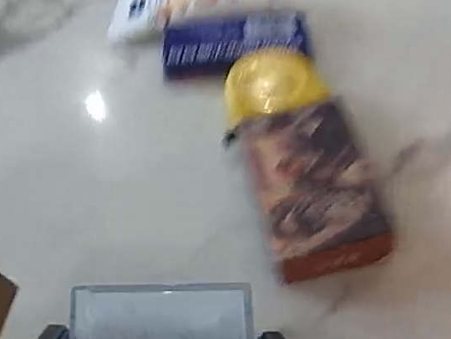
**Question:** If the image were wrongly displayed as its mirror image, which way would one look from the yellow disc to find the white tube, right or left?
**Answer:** right

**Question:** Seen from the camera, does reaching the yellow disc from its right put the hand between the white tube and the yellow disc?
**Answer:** no

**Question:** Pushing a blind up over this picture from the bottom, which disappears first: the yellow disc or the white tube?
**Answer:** the yellow disc

